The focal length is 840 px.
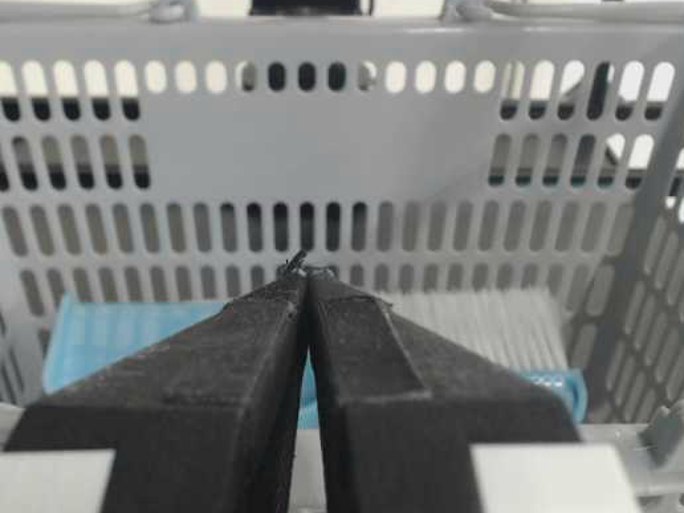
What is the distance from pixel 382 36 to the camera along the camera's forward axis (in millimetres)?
450

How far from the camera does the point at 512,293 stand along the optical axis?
0.52 metres

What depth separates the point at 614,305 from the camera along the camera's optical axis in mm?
561

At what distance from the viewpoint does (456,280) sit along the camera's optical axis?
1.853ft

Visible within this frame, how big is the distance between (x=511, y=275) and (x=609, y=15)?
0.18 metres

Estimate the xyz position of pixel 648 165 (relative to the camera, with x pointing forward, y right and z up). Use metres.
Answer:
(0.525, 0.190, 0.057)

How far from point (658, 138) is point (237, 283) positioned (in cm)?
27.6

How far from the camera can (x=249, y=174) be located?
51.2 centimetres

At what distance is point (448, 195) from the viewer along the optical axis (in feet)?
1.74

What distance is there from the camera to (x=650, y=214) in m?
0.52

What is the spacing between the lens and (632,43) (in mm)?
459

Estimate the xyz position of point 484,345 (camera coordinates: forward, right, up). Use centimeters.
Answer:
(48.2, 8.1, -5.1)

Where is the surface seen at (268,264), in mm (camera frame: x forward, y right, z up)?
(547, -48, -5)

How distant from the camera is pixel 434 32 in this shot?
44.9 cm

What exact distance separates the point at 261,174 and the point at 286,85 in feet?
0.20

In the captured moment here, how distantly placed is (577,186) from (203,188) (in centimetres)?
23.5

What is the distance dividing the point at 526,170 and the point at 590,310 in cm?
11.1

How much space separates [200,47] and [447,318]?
0.21 m
